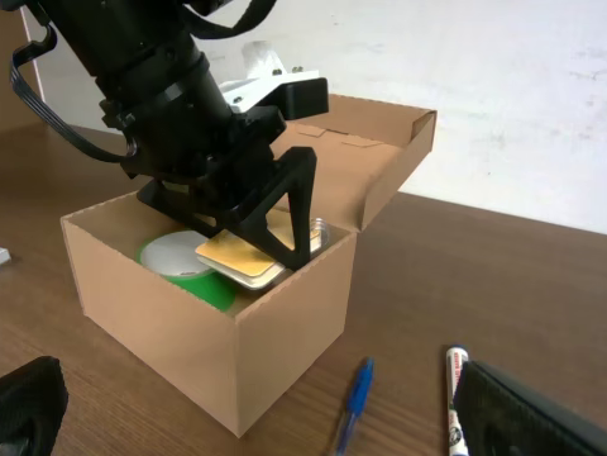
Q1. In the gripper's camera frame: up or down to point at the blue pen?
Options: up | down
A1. down

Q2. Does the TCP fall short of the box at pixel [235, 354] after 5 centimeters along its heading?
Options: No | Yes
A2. Yes

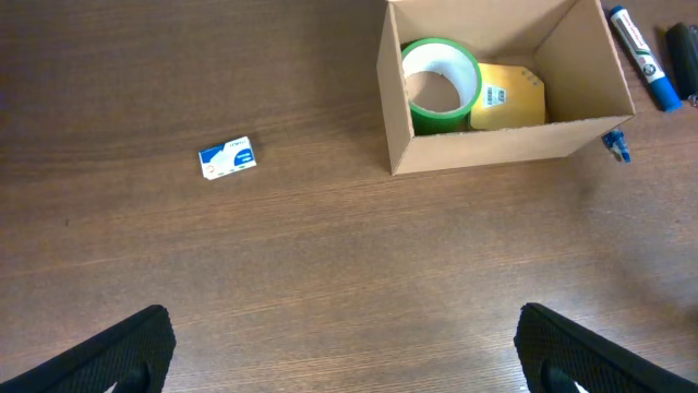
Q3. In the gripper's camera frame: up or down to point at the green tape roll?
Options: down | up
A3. up

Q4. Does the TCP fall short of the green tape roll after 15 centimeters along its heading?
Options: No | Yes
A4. Yes

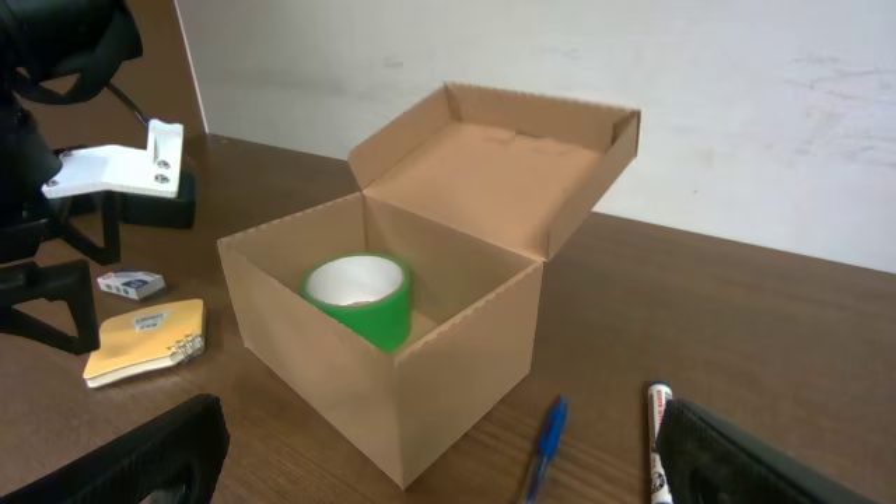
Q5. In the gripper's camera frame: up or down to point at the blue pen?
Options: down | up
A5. down

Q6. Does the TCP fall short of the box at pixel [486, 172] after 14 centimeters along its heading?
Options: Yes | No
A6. Yes

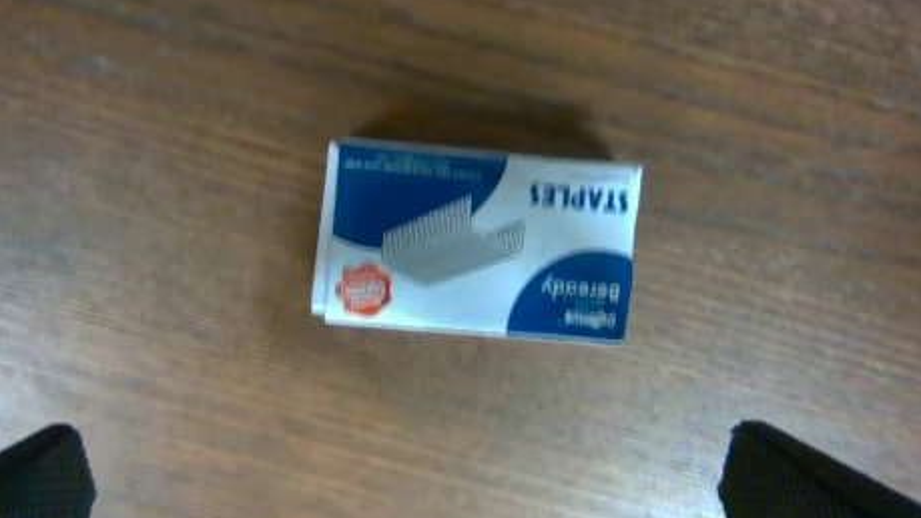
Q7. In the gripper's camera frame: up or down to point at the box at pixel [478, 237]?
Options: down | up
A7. up

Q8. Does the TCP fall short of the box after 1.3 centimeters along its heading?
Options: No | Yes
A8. Yes

